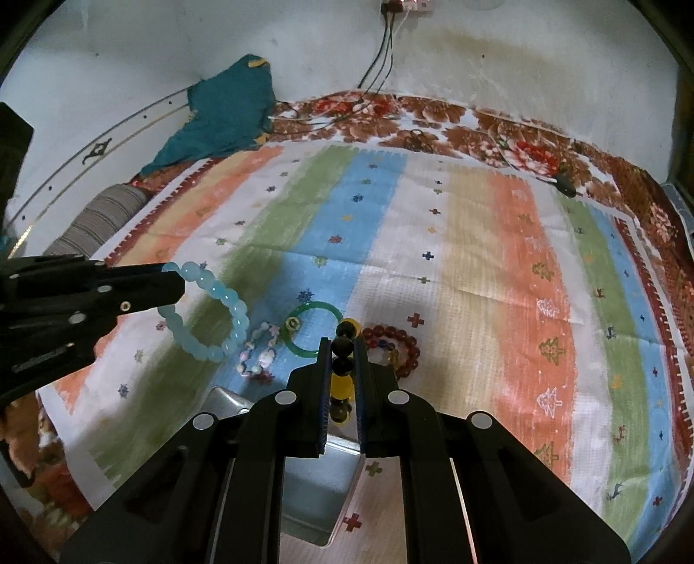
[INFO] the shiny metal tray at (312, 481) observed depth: 198 mm
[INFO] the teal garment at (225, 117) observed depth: 722 mm
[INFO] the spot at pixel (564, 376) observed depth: 232 mm
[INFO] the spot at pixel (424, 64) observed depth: 633 mm
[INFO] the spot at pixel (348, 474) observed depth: 201 mm
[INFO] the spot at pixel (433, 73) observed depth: 644 mm
